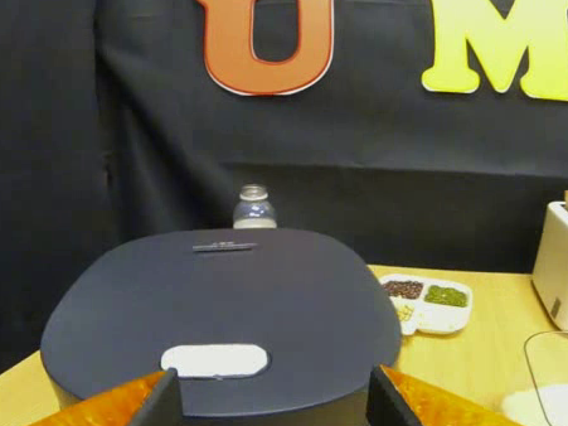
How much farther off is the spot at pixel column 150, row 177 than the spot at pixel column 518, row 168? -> 189 mm.
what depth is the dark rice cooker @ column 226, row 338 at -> 206 mm.
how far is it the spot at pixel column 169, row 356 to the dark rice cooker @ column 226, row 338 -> 33 mm.
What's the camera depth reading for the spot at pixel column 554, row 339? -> 425 mm.
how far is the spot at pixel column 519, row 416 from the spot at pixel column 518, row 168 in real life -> 548 mm.
